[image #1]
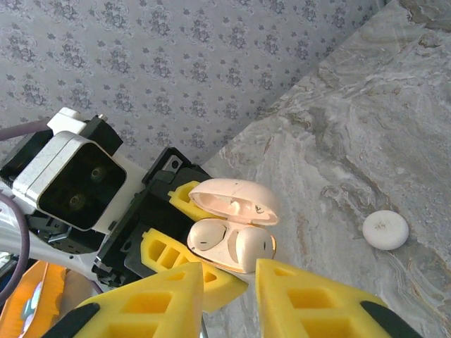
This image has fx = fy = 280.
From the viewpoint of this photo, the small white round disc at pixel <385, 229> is 0.324 metres away.
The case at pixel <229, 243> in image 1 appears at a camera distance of 0.137 metres.
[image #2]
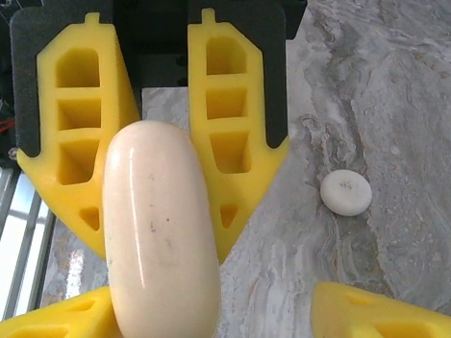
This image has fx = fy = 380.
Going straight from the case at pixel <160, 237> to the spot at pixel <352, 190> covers 0.327 metres.
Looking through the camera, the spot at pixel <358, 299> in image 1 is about 0.063 metres away.
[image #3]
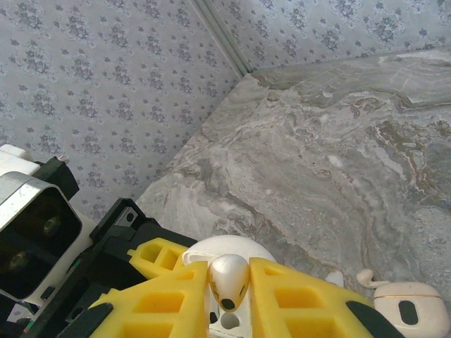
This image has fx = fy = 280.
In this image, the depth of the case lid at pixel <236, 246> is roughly 0.122 metres.
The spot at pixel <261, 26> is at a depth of 0.696 metres.
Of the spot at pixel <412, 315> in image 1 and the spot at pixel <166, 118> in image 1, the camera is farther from the spot at pixel <166, 118> in image 1.
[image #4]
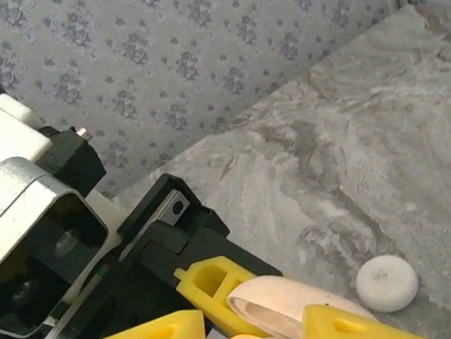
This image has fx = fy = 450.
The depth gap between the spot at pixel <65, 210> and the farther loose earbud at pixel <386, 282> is 0.227 metres.
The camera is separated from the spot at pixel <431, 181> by 0.437 metres.
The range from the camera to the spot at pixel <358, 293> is 0.366 metres.
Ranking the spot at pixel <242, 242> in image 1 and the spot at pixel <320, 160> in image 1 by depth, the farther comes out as the spot at pixel <320, 160> in image 1.
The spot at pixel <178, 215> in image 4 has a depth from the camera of 0.180 metres.
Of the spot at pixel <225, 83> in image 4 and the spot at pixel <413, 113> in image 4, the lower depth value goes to the spot at pixel <413, 113> in image 4.
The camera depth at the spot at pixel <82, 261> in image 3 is 0.155 metres.
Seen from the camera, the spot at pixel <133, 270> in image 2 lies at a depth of 0.071 metres.
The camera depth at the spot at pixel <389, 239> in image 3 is 0.301 metres.
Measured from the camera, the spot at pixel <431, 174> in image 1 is 0.348 metres away.
